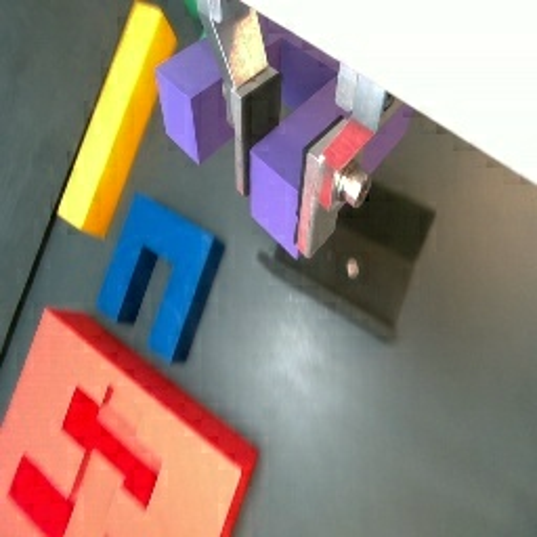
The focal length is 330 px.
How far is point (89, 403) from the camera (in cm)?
33.8
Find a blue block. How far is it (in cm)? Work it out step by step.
Pixel: (152, 231)
Edges: (112, 264), (207, 297)
Apparent span = √((207 - 112)² + (297 - 264)²) = 101 px
True span ≈ 10.3 cm
Distance = focal length · true span / apparent span = 330 · 10.3 / 101 = 33.7 cm
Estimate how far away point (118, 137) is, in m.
0.35
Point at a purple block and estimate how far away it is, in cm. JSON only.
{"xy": [194, 103], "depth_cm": 16.9}
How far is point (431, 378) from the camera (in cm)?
27.9
